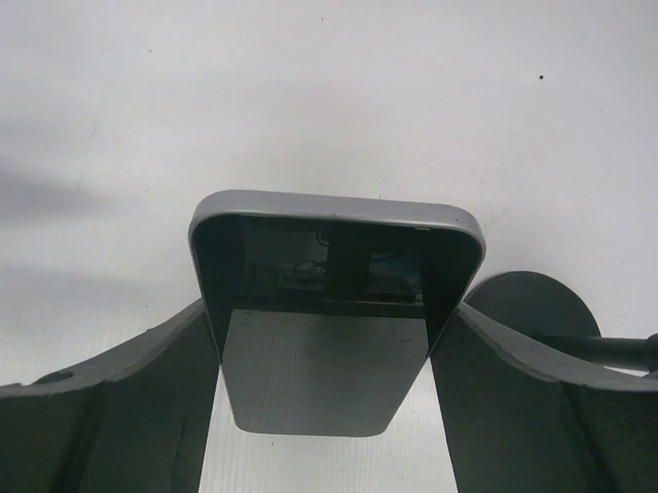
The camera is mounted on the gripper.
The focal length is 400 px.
Prompt: Estimate the true distance between the surface at (x=217, y=55) and the surface at (x=71, y=129). Give it in cm.
Response: 12.9

Prompt: Can you measure the surface at (x=264, y=415) to the surface at (x=436, y=97) in cm?
Response: 29.1

Prompt: How far away from the viewer does the surface at (x=140, y=356) sit in cm?
Response: 8.8

Prompt: Estimate the camera's range to the surface at (x=71, y=129). Give it in cm.
Response: 30.7

Prompt: Need the closer of the surface at (x=436, y=97) and the surface at (x=254, y=313) to the camera.
Response: surface at (x=254, y=313)

Prompt: Need depth of the surface at (x=210, y=130) from the camera. Give it in cm.
Response: 31.8

